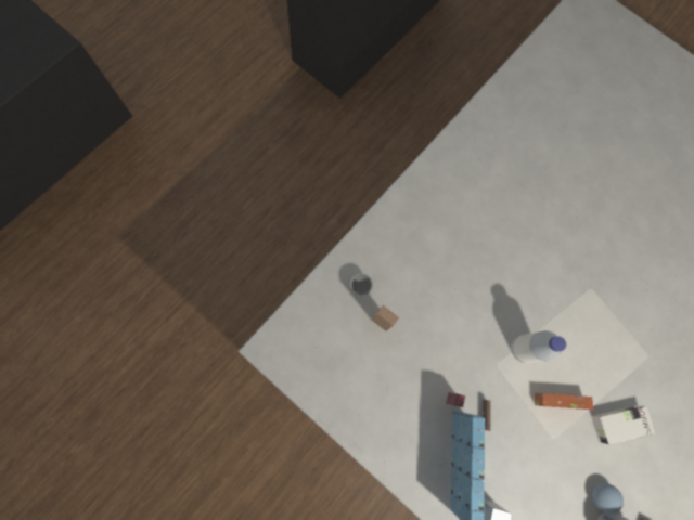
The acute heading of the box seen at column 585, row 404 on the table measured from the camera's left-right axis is 4 deg.
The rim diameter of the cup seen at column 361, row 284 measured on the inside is 45mm.
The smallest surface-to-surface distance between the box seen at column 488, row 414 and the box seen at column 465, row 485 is 42mm.
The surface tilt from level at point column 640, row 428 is 0 deg.
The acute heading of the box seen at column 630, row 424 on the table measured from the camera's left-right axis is 11 deg.
